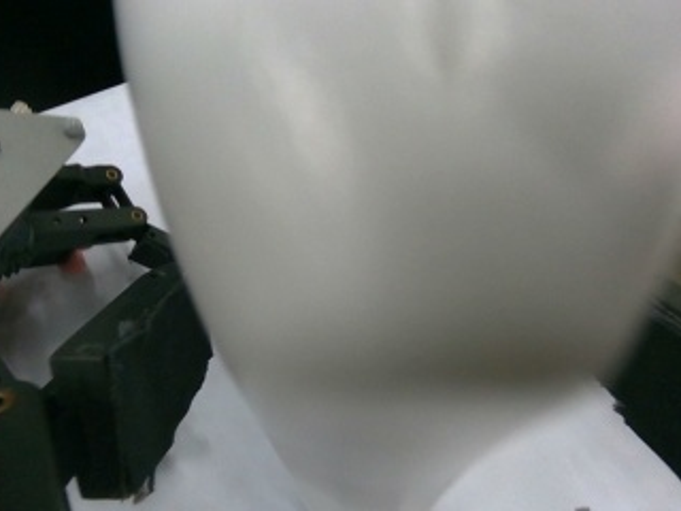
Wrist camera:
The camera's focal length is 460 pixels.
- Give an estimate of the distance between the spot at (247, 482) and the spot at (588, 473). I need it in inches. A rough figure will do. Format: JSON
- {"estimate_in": 5}
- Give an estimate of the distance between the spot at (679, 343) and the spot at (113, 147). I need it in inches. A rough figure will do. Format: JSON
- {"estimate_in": 13}
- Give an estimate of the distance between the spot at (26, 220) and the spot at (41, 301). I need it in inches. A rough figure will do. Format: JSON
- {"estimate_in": 3}
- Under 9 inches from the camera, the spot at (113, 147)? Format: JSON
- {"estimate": false}
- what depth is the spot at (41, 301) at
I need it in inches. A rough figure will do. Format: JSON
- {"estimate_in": 10}
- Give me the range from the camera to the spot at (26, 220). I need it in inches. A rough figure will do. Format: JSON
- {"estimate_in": 7}
